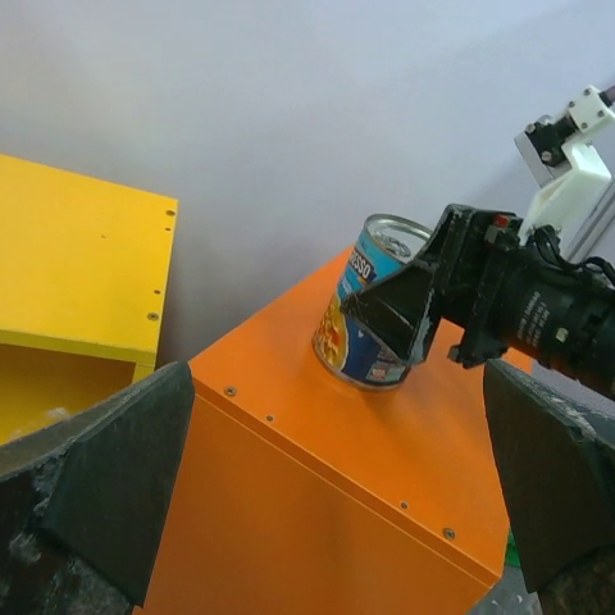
Relative to the gripper, the can near x=391, y=240 is on the right.
For the fingertips to be even with the can near x=391, y=240, the arm must advance 0.17 m.
